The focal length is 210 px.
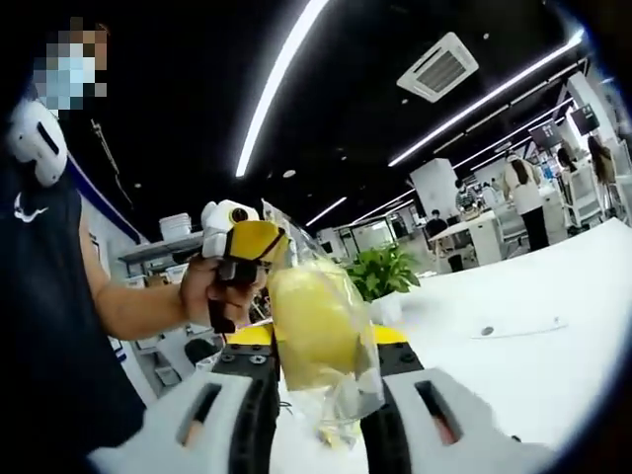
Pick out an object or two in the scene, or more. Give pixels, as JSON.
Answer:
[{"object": "clear bag", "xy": [341, 380]}]

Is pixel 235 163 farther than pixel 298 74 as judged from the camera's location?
Yes

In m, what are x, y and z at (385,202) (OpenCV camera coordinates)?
(1.826, -0.827, 5.327)

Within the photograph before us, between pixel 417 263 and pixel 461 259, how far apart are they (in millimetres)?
3291

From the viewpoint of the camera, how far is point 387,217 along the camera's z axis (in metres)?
5.175

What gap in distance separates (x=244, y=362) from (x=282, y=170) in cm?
368.5

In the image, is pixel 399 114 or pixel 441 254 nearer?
pixel 399 114

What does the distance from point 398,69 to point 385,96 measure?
0.607 m

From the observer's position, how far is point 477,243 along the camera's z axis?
7.794 ft

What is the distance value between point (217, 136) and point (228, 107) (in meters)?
0.512

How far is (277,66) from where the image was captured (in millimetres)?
1288

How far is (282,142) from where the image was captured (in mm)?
2755

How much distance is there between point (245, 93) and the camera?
5.503 ft

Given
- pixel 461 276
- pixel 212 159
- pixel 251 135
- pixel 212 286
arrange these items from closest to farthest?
pixel 212 286
pixel 461 276
pixel 251 135
pixel 212 159

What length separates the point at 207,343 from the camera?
1.253 metres

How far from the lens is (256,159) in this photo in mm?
2955

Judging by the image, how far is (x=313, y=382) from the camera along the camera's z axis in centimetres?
7.5

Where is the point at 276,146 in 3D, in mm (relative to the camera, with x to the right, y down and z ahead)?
(-601, -1267, 2797)
